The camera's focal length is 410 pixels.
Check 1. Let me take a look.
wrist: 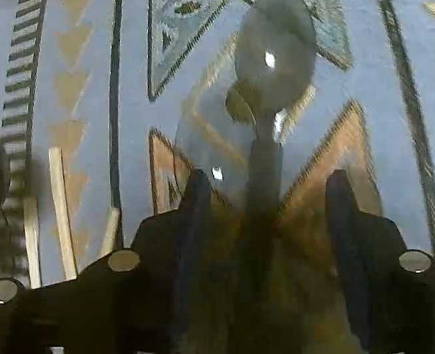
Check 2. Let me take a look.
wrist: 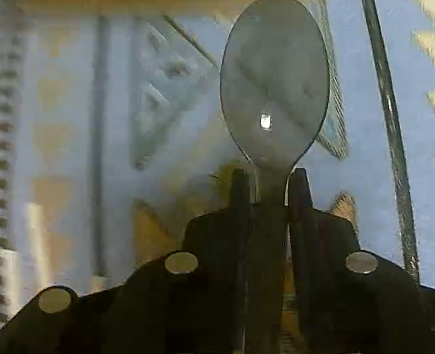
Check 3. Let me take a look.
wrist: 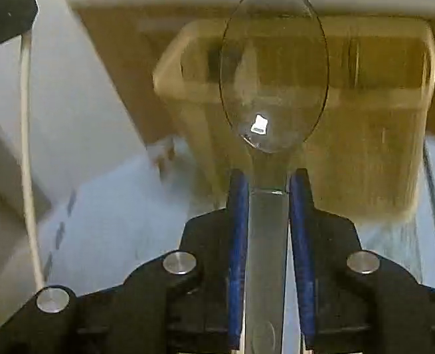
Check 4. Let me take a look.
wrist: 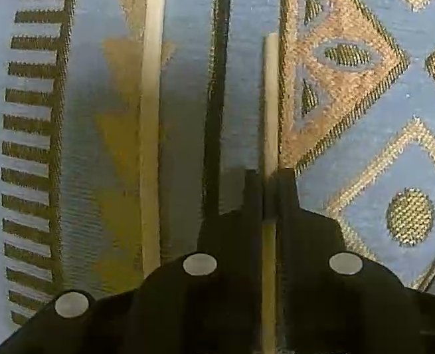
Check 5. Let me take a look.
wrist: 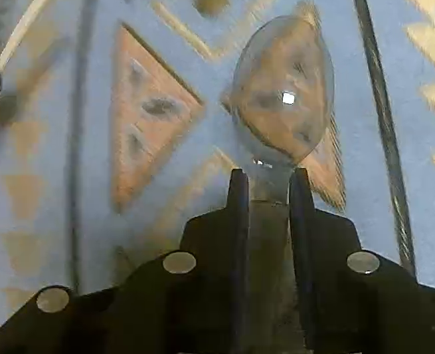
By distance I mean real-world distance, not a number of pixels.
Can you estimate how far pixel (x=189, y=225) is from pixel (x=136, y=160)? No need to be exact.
Roughly 7 cm.
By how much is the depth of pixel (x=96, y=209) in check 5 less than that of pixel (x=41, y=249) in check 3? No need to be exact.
24 cm.
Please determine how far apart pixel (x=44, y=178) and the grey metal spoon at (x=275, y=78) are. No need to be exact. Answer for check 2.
Roughly 14 cm.
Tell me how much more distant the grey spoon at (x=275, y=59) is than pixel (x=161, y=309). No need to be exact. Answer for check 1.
Roughly 9 cm.
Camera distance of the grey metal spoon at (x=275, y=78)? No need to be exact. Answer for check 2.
Roughly 12 cm.
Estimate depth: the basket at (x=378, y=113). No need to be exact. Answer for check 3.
Roughly 22 cm.
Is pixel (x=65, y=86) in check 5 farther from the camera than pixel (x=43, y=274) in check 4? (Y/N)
Y.
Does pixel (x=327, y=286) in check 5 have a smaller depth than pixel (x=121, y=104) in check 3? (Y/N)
Y.
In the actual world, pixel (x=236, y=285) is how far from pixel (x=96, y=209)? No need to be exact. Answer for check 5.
Roughly 10 cm.
